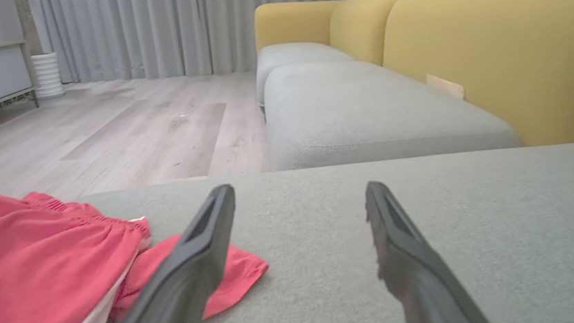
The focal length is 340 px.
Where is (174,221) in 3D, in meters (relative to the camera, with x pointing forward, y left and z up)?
(0.394, 0.131, -0.070)

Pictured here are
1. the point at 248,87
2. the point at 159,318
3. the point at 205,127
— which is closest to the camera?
the point at 159,318

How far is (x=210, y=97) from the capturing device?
8.863ft

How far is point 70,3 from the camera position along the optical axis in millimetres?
3421

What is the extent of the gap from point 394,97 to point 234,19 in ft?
10.354

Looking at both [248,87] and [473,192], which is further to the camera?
[248,87]

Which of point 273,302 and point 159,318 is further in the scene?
point 273,302

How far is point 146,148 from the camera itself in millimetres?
1705

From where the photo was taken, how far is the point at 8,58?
2.368 meters

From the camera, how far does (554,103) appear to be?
2.331ft

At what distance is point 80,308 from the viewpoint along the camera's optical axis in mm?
222

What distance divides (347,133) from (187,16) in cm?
339.1

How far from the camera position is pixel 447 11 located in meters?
1.104

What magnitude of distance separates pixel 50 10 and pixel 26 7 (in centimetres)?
72.3

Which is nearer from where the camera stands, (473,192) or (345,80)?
(473,192)

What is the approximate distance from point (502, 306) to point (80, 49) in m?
4.308

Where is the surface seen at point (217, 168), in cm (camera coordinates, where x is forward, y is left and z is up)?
(144.6, 29.6, -3.0)

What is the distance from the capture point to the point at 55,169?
1.534 metres

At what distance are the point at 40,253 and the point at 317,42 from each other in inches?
113.53

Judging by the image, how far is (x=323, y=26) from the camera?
282.9 centimetres

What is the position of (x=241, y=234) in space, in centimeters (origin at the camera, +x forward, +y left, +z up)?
(35.8, 4.8, -7.7)

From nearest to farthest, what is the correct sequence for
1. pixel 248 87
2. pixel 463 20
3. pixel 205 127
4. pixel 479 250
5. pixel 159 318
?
pixel 159 318
pixel 479 250
pixel 463 20
pixel 205 127
pixel 248 87

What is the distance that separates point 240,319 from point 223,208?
200 mm
